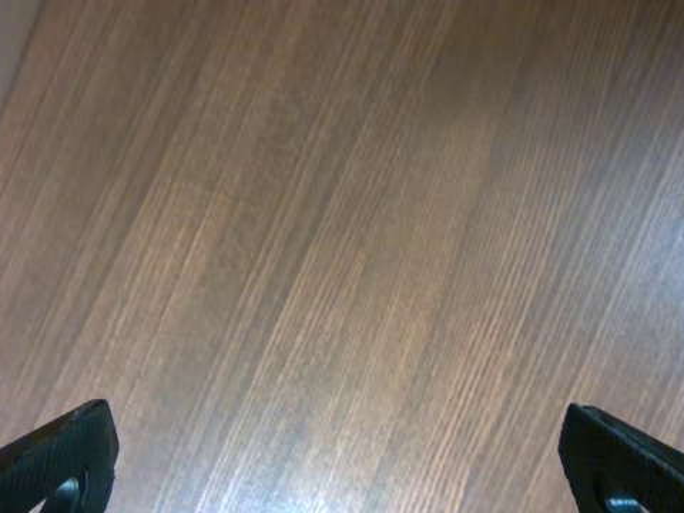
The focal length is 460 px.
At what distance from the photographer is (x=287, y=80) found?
11.93 inches

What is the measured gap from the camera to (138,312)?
306mm

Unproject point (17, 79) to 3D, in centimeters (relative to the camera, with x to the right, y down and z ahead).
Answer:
(-23.4, -12.8, 33.4)

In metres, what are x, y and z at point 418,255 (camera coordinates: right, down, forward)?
(0.047, 0.000, 0.281)

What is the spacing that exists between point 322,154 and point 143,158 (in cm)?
12.4

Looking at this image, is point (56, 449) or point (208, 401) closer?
point (56, 449)

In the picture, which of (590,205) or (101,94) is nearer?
(590,205)

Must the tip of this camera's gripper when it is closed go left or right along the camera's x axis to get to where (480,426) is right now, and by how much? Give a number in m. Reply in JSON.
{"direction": "right", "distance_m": 0.080}

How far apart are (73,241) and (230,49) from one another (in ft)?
0.555

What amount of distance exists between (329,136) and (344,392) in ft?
0.527

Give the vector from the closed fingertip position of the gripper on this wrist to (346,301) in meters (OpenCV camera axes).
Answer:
(0.002, -0.007, 0.191)

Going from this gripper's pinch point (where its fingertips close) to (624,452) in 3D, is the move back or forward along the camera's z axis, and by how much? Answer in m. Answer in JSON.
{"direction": "back", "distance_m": 0.020}

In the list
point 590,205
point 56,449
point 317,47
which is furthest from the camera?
point 317,47

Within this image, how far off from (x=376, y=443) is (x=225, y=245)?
15.5cm

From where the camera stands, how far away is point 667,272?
259mm

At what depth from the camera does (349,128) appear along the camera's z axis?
0.965ft

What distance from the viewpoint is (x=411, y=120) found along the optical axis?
289 mm

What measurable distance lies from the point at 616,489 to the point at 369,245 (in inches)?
8.49

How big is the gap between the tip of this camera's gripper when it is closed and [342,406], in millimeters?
195

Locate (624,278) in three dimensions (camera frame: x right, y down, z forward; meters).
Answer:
(0.163, 0.013, 0.262)

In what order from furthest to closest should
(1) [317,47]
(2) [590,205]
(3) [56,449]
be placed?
(1) [317,47]
(2) [590,205]
(3) [56,449]

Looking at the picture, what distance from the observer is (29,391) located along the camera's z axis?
0.314 metres

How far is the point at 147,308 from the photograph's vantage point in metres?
0.306

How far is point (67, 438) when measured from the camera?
78mm

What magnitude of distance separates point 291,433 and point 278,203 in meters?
0.144

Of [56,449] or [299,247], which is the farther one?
[299,247]

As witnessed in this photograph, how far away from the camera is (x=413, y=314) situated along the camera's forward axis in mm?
279
